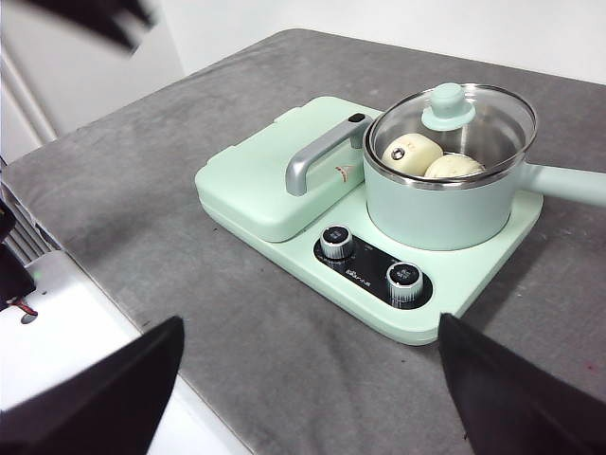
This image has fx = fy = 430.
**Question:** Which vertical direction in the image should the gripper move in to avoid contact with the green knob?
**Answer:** down

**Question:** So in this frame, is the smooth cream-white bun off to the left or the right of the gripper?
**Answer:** right

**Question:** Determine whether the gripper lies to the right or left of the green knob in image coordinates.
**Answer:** left

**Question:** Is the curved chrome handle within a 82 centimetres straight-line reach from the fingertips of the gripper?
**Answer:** yes

